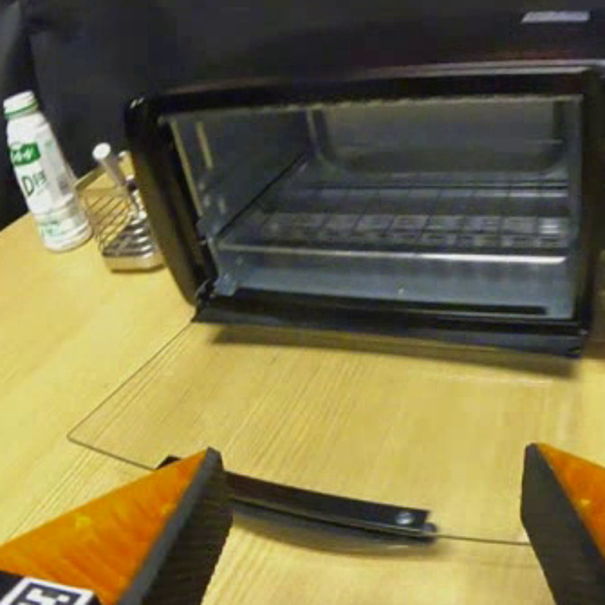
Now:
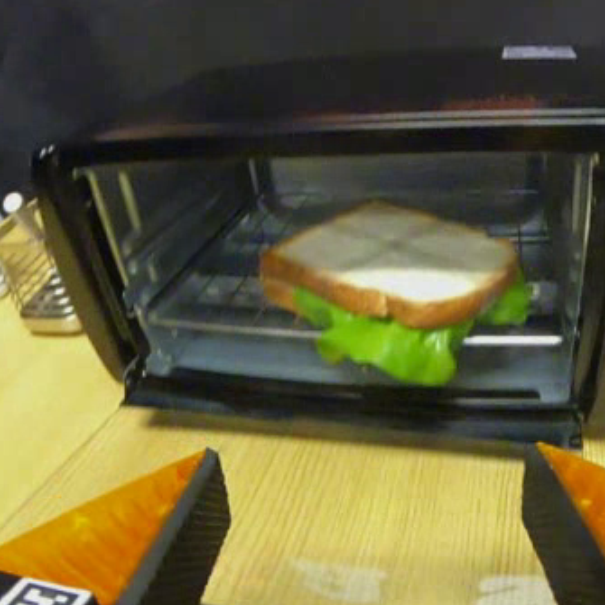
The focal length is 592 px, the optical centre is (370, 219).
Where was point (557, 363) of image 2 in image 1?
[561, 283]
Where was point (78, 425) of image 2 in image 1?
[149, 346]
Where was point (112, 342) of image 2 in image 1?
[187, 267]
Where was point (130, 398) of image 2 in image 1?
[200, 316]
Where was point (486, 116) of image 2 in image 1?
[488, 69]
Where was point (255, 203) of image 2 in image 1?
[313, 152]
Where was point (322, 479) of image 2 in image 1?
[359, 382]
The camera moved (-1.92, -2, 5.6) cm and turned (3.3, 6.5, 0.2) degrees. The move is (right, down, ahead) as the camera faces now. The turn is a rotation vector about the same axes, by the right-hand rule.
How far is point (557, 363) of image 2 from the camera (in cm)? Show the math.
Match in image 1: (561, 283)
Lens distortion: too large to triangulate
Estimated depth ≈ 27.2 cm
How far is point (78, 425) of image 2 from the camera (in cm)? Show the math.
Match in image 1: (149, 346)
Lens distortion: too large to triangulate
Estimated depth ≈ 30.8 cm
